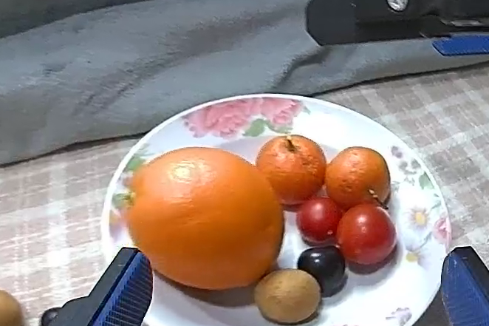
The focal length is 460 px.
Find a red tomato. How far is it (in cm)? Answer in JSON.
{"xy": [365, 236], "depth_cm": 21.7}
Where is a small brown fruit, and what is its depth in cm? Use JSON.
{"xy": [287, 296], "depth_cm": 19.4}
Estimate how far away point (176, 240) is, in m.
0.178
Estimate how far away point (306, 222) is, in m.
0.237
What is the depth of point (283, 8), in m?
0.328
